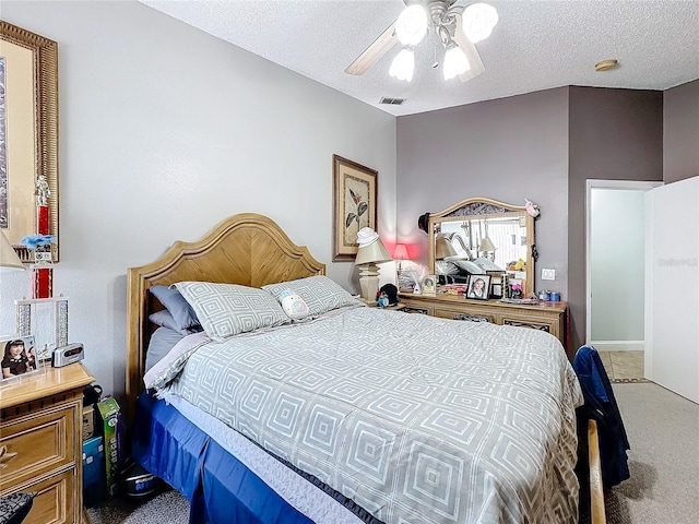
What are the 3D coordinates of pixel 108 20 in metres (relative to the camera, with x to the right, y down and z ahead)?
(-1.41, -1.42, 2.12)

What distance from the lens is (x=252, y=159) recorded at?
2.90m

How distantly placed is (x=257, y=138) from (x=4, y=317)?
195 centimetres

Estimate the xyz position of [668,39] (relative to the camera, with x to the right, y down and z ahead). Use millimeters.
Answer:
(2327, -1619, 2643)

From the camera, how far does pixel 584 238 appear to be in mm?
3492

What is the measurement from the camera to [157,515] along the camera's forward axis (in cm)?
179

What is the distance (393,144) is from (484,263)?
180 centimetres

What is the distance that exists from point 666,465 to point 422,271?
103 inches

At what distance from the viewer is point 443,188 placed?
413 cm

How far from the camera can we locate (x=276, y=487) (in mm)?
1307

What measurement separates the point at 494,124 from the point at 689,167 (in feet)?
5.90

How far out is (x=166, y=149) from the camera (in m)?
2.38

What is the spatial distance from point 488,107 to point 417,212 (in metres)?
1.33

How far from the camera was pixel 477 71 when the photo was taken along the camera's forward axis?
2127 millimetres

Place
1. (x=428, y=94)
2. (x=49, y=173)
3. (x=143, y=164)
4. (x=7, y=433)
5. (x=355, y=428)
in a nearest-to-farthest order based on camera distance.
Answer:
(x=355, y=428), (x=7, y=433), (x=49, y=173), (x=143, y=164), (x=428, y=94)

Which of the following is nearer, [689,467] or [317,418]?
[317,418]

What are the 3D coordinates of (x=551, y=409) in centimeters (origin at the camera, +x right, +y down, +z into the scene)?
(65, 48, 118)

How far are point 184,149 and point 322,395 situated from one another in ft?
6.63

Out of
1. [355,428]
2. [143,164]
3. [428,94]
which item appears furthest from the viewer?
[428,94]

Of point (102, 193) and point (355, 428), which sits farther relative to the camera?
point (102, 193)

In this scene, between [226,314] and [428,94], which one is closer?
[226,314]

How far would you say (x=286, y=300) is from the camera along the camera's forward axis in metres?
2.43

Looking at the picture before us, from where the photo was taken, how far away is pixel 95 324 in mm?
2062
